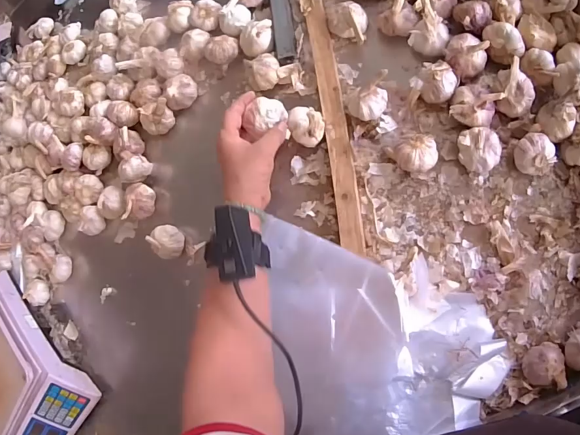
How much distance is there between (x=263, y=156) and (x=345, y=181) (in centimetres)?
11.0

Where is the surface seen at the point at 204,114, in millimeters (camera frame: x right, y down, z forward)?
(-130, -157, 591)

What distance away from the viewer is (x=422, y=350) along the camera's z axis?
0.427m

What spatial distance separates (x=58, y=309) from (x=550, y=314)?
0.797 metres

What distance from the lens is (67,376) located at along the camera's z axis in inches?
21.87

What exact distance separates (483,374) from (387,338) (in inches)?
5.46

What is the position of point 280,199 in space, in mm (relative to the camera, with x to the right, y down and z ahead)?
(-12, -23, 527)

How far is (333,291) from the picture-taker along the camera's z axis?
0.456 m

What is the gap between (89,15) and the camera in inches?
26.81

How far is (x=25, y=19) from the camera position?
0.813 m

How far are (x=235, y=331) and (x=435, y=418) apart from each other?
0.270 m

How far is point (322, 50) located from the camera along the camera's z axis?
1.637 feet

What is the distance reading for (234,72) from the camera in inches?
22.28

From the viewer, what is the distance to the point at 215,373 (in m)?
0.343

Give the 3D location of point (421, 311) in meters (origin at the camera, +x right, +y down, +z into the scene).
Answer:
(0.147, 0.106, 0.423)

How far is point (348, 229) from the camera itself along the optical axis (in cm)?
47.9
